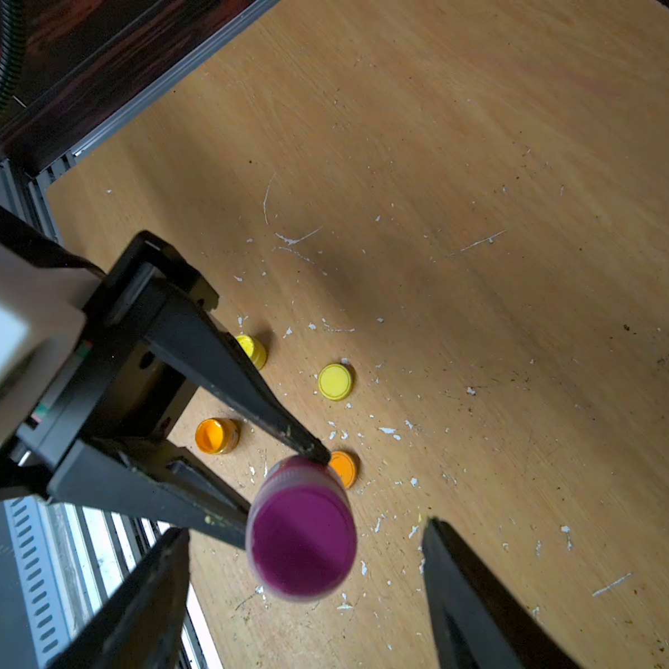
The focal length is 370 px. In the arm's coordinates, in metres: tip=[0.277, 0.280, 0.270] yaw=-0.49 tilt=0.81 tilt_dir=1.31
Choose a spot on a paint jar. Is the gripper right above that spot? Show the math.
Paint jar: at (299, 523)
Going straight down, the gripper lands at: (311, 533)
Offset right in the picture: about -0.004 m
Offset up in the picture: about 0.003 m
Picture right, in the arm's axes = (cos(yaw), sin(yaw)) = (cos(-0.49), sin(-0.49)) = (0.882, -0.471)
Picture up, in the arm's axes = (-sin(yaw), cos(yaw)) = (0.471, 0.882)
Move = offset right * picture right + offset up * picture up = -0.004 * (0.882, -0.471) + 0.003 * (0.471, 0.882) = (-0.002, 0.005) m
Target = tip + move = (0.277, 0.280) + (-0.002, 0.005) = (0.275, 0.285) m
Distance to move = sqrt((-0.002)^2 + 0.005^2) = 0.005 m
Lined up (within 0.02 m)? 0.005 < 0.02, so yes
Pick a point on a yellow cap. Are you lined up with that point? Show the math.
Yellow cap: at (337, 382)
Going straight down, the gripper lands at: (311, 533)
Offset right in the picture: about -0.024 m, after correcting for the viewing angle (in raw pixels, the point is right of the landing spot)
Offset up in the picture: about 0.088 m
Picture right, in the arm's axes = (cos(yaw), sin(yaw)) = (cos(-0.49), sin(-0.49)) = (0.882, -0.471)
Picture up, in the arm's axes = (-sin(yaw), cos(yaw)) = (0.471, 0.882)
Move = offset right * picture right + offset up * picture up = -0.024 * (0.882, -0.471) + 0.088 * (0.471, 0.882) = (0.020, 0.089) m
Target = tip + move = (0.277, 0.280) + (0.020, 0.089) = (0.297, 0.369) m
Distance to move = sqrt(0.020^2 + 0.089^2) = 0.091 m
Lined up (within 0.02 m)? 0.091 >= 0.02, so no
